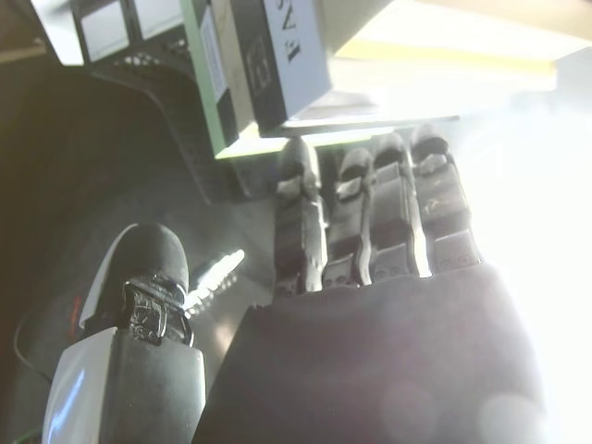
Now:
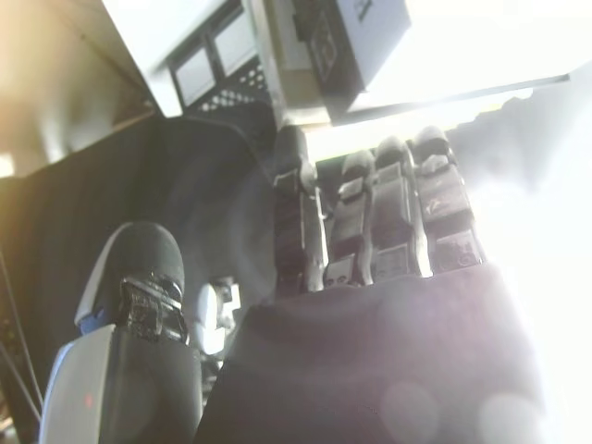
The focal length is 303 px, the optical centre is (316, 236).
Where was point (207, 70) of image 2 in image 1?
[121, 27]
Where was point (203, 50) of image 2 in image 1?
[117, 3]
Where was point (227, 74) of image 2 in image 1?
[144, 37]
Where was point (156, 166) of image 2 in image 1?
[44, 117]
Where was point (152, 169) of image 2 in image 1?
[37, 119]
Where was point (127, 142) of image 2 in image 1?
[5, 81]
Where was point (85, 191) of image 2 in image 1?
out of view
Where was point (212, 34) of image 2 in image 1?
out of view
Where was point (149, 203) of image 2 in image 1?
[31, 158]
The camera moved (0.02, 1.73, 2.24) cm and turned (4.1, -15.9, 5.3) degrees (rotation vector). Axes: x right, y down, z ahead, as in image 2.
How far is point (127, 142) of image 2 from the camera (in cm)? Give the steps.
In image 1: (5, 81)
Lens distortion: too large to triangulate
Depth ≈ 84.7 cm
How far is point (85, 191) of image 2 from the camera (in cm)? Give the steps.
In image 1: out of view, so can't triangulate
Depth ≈ 86.4 cm
